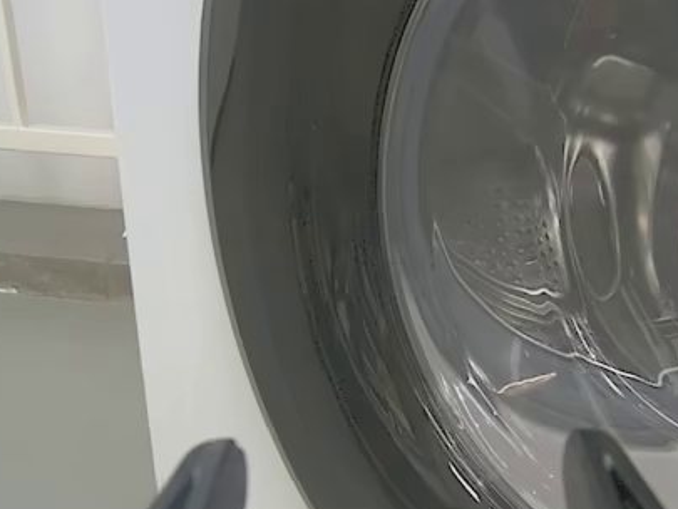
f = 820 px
Please estimate how far the spot at (x=638, y=76) lies from the spot at (x=81, y=278). Report lengths in cm. Number only. -> 107.1
farther from camera: the spot at (x=374, y=24) or the spot at (x=81, y=278)? -> spot at (x=81, y=278)
At what distance from the camera does the spot at (x=638, y=76) appear? Report lengths in cm. Number only. -> 40.3
Does the spot at (x=390, y=419) sit beyond the 96 cm mark from the camera? -> no
